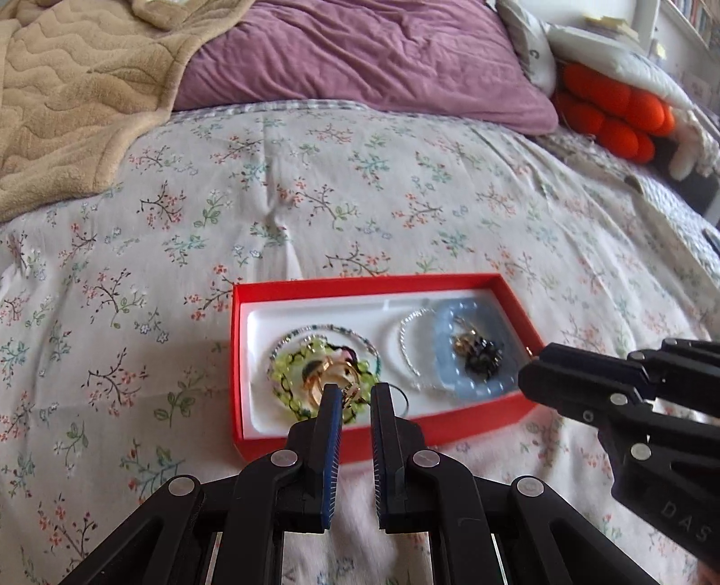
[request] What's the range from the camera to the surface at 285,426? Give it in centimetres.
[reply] 14.7 cm
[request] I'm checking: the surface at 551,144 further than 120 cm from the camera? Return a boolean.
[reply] false
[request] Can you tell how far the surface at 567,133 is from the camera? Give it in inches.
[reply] 24.1 in
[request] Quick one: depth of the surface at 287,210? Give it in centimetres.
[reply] 30.3 cm
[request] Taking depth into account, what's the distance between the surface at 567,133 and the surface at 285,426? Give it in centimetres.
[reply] 85.6 cm
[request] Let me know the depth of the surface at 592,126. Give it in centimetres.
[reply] 60.6 cm
